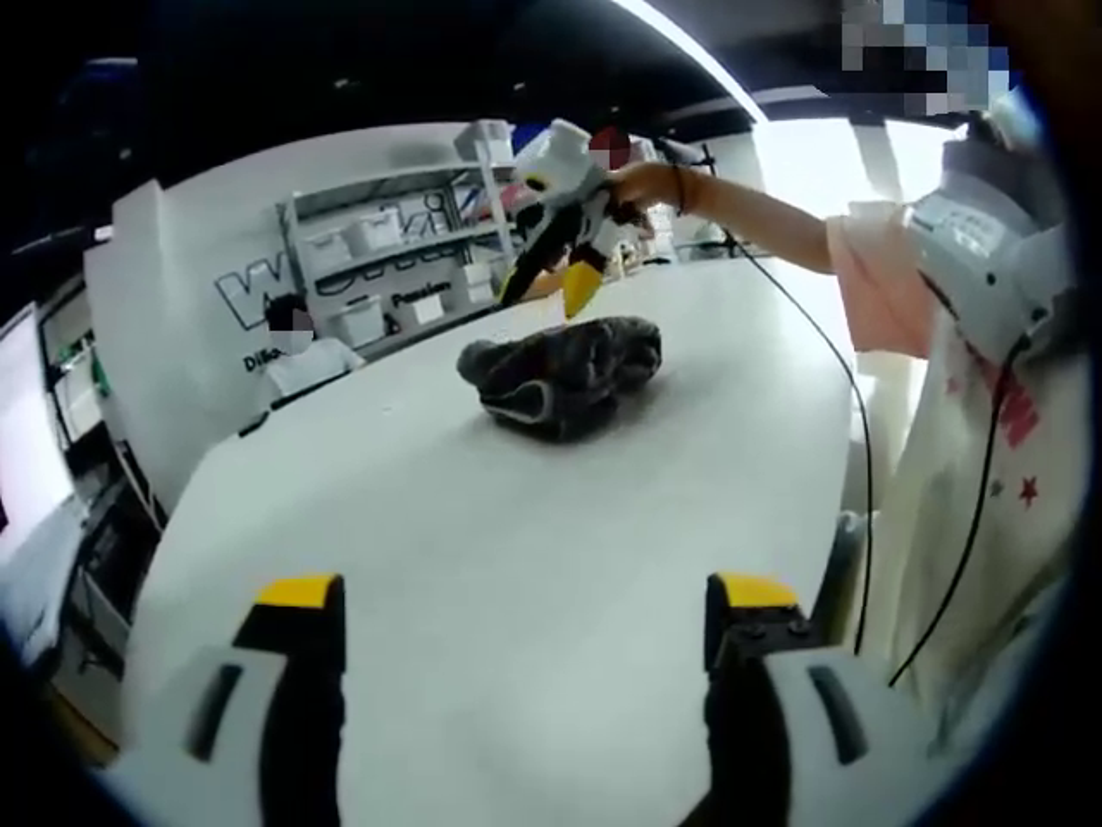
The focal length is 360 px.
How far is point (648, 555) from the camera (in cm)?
19.2
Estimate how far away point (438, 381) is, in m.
0.697
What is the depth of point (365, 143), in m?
2.126
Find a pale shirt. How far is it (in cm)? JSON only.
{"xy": [328, 357], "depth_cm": 155.9}
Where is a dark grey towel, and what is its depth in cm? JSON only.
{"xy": [553, 383], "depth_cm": 33.1}
